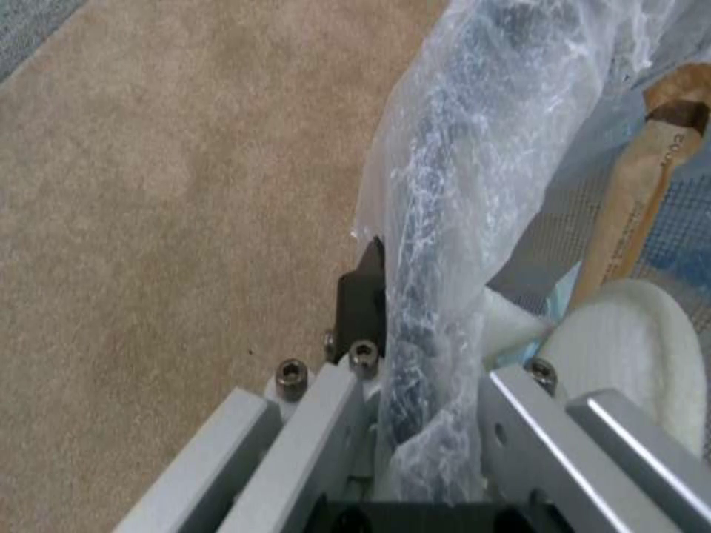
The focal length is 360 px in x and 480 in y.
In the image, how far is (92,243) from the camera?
393mm

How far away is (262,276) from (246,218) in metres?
0.06

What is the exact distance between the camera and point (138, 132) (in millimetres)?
457

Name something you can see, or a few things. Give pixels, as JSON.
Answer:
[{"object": "brown paper packet", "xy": [643, 192]}]

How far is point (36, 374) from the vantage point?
337 mm

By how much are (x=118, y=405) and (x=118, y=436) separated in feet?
0.07

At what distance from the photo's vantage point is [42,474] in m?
0.31

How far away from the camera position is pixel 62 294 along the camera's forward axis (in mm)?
367

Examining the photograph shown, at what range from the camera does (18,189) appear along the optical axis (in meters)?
0.40

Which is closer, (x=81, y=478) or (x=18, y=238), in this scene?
(x=81, y=478)

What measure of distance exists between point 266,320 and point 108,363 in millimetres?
156

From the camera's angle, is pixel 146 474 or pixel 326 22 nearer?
pixel 146 474

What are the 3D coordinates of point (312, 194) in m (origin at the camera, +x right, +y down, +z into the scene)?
(-0.054, -0.074, 0.484)

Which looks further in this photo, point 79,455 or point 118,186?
point 118,186

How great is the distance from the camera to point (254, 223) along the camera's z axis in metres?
0.45

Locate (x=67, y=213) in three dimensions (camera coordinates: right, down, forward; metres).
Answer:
(-0.320, -0.046, 0.399)

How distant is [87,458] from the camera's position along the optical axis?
323 millimetres

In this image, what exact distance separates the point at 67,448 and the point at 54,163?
9.87 inches
